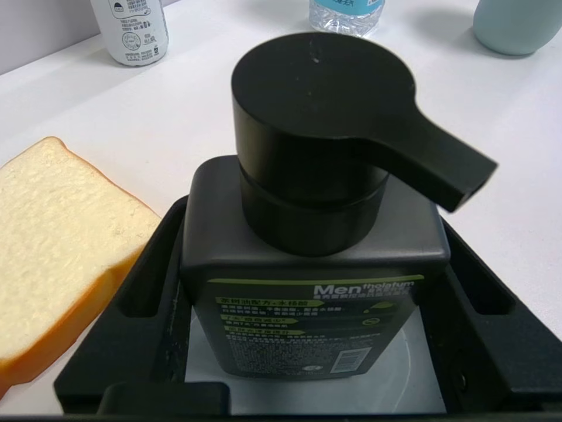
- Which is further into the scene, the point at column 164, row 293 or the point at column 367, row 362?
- The point at column 367, row 362.
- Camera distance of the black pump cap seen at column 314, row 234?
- 8.1cm.
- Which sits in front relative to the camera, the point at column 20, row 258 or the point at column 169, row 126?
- The point at column 20, row 258.
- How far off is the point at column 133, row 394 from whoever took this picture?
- 5.9cm.
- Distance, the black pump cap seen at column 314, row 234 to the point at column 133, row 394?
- 4.5cm.
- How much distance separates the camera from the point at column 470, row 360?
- 8.1cm.
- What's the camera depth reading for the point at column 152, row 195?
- 22.7cm.
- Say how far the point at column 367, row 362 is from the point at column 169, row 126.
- 19.9cm.
